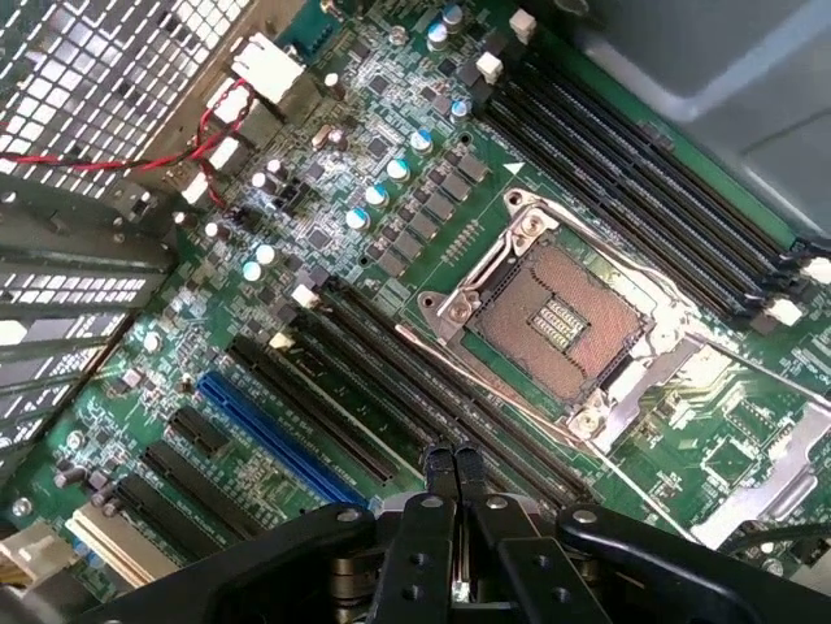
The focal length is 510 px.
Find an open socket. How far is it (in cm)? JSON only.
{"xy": [552, 319], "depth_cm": 21.2}
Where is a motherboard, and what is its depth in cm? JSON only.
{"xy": [390, 233], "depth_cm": 21.6}
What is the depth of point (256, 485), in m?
0.226
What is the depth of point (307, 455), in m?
0.219
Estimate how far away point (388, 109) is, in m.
0.215
